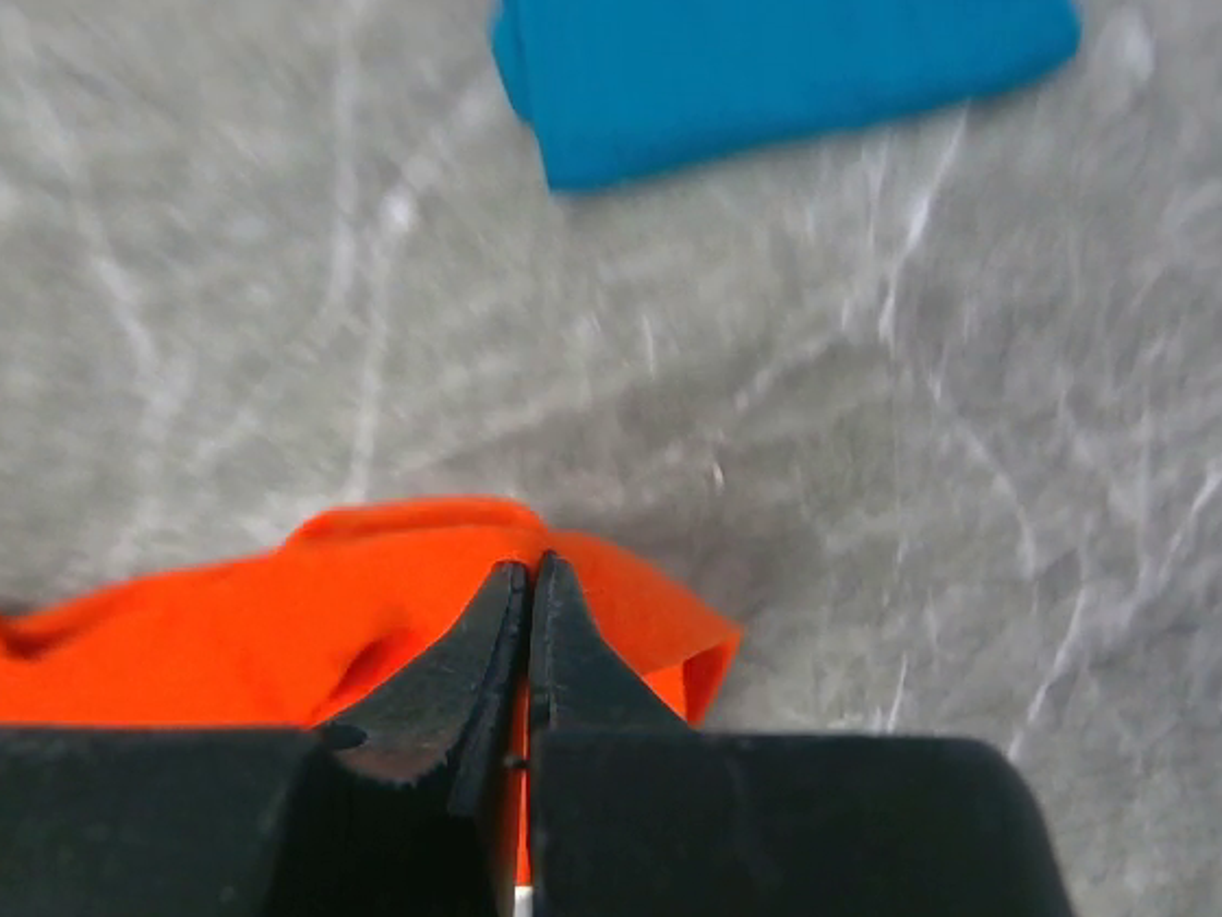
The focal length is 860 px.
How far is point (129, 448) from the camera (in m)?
0.40
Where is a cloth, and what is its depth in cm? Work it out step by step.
Pixel: (647, 62)
Opposite edges: (500, 70), (1046, 70)
Apparent size = 1046 - 500 = 546 px
Physical size: about 21.5 cm
Depth = focal length * physical size / apparent size = 860 * 21.5 / 546 = 33.9 cm
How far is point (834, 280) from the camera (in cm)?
34.7
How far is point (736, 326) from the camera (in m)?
0.35
